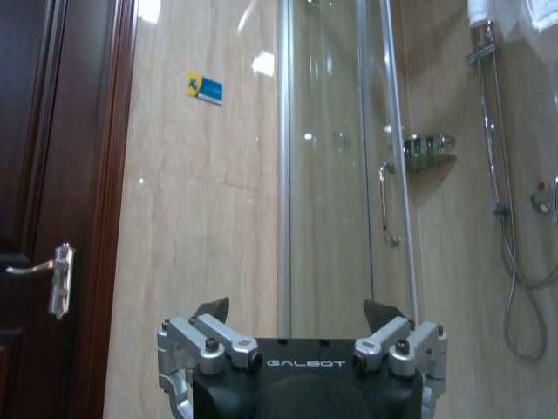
Check whether the distance from the camera to point (x=376, y=284) is below 50 centimetres.
No.
Check whether the distance from the camera to point (x=497, y=140) is below 70 centimetres.
No.
Check whether the distance from the camera to point (x=311, y=24) is below 200 centimetres.
Yes.
